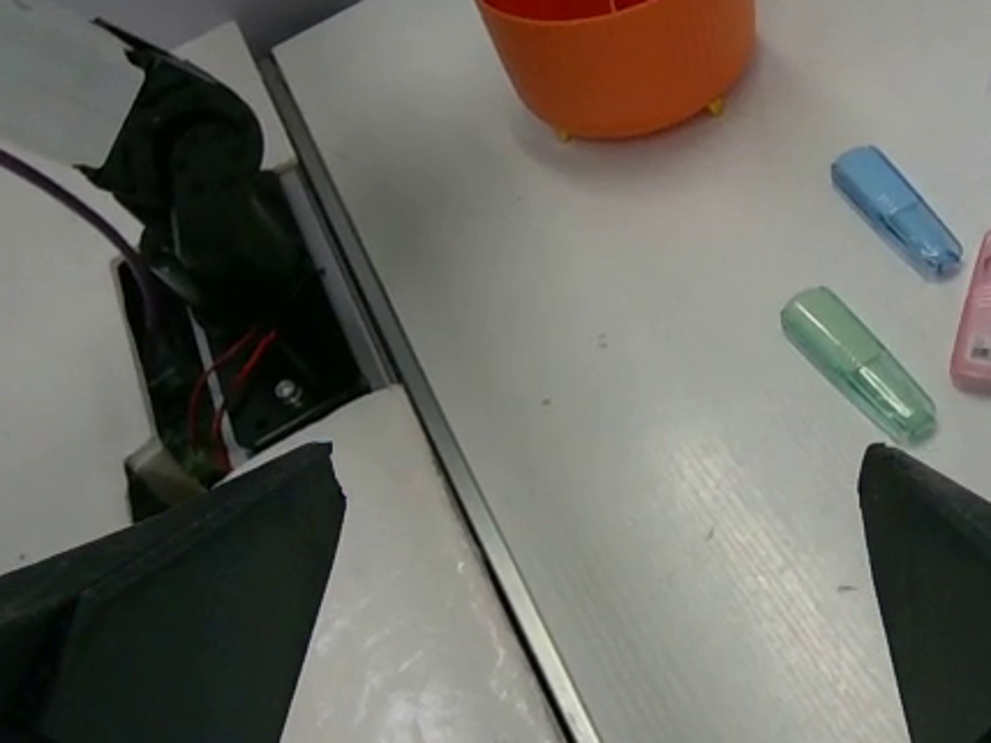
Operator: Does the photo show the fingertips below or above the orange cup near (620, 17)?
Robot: below
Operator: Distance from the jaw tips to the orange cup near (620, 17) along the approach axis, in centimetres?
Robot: ~31.5 cm
